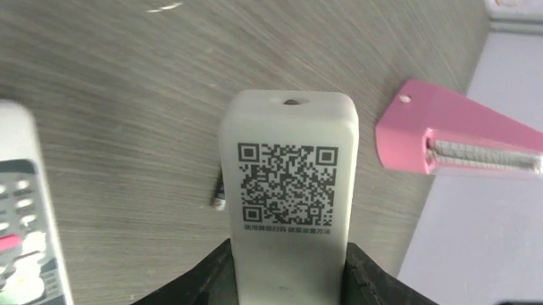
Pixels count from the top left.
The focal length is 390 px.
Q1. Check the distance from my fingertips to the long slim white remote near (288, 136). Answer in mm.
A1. approximately 64 mm

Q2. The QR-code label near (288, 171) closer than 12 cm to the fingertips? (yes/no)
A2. yes

